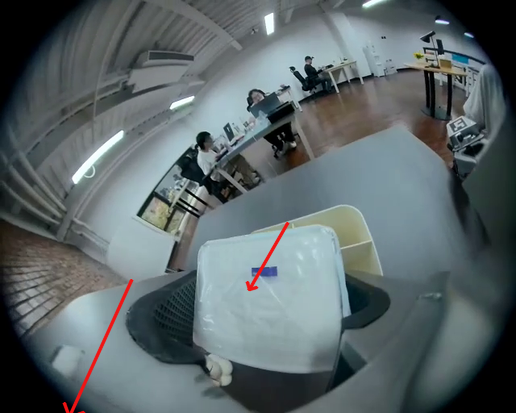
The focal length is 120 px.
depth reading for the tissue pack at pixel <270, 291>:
6.4 centimeters
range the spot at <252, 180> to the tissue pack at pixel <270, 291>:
206.6 centimeters
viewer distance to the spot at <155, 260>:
237.8 centimeters
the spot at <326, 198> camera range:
31.4 centimeters
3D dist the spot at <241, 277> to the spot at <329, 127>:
237.2 centimeters
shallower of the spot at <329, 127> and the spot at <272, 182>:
The spot at <272, 182>
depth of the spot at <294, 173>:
44.6 centimeters
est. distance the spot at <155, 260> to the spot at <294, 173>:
366.6 centimeters
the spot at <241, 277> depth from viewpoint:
7.2 centimeters
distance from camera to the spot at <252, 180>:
206.1 centimeters
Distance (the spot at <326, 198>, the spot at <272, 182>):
24.0 centimeters
